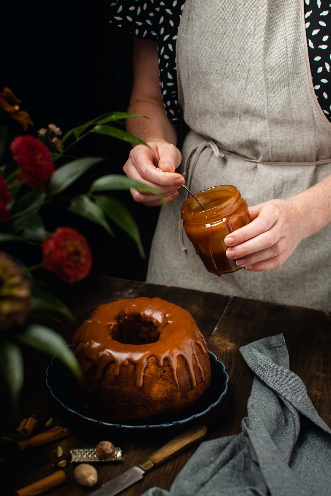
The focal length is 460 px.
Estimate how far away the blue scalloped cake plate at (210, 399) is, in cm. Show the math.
Opposite edges: (48, 389), (229, 379)
Real size ≈ 34.0 cm
Size in the image = √((229 − 48)² + (389 − 379)²) = 181 px
Distance from the camera = focal length × real size / size in the image = 460 × 34.0 / 181 = 86.4 cm
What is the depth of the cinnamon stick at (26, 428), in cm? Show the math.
Opposite edges: (33, 417), (19, 439)
Real size ≈ 4.6 cm
Size in the image = √((33 − 19)² + (439 − 417)²) = 26 px
Distance from the camera = focal length × real size / size in the image = 460 × 4.6 / 26 = 81.4 cm
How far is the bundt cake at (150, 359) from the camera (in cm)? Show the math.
Opposite edges: (74, 355), (209, 355)
Real size ≈ 23.8 cm
Size in the image = 209 − 74 = 135 px
Distance from the camera = focal length × real size / size in the image = 460 × 23.8 / 135 = 81.1 cm
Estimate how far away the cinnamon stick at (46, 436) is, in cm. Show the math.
Opposite edges: (18, 446), (67, 430)
Real size ≈ 8.8 cm
Size in the image = √((67 − 18)² + (446 − 430)²) = 52 px
Distance from the camera = focal length × real size / size in the image = 460 × 8.8 / 52 = 77.8 cm
